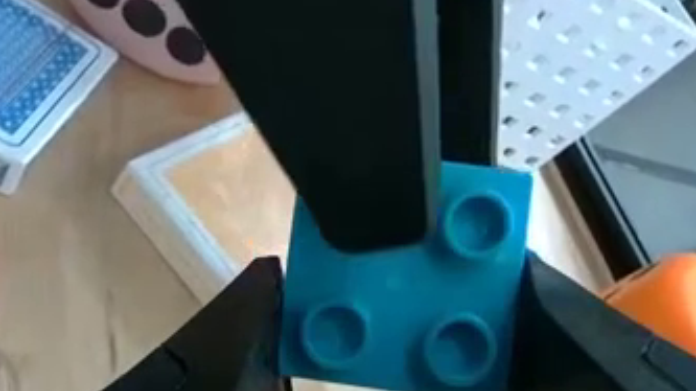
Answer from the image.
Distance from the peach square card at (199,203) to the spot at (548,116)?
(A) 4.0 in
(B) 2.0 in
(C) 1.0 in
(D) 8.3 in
D
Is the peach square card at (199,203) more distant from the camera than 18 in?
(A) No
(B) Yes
A
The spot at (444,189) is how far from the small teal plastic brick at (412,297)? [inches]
0.6 in
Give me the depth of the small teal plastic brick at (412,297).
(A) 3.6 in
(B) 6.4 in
A
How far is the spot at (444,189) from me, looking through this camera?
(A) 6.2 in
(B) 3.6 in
B
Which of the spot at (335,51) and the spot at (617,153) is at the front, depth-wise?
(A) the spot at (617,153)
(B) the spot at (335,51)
B
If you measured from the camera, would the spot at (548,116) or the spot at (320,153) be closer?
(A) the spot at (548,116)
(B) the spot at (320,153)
B
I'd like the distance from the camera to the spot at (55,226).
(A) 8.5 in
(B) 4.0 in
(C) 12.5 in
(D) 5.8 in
A
